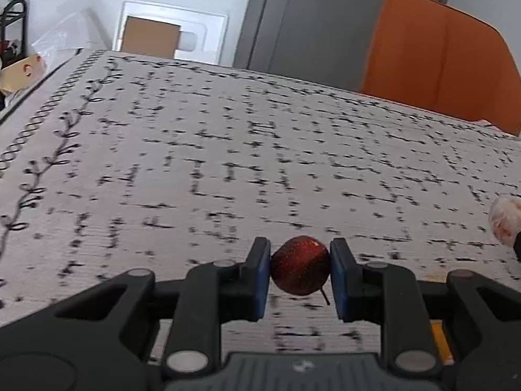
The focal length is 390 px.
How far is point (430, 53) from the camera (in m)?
0.795
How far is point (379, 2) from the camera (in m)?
1.648
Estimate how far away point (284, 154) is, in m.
0.329
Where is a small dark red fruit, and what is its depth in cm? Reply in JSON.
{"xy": [301, 260], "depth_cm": 12.9}
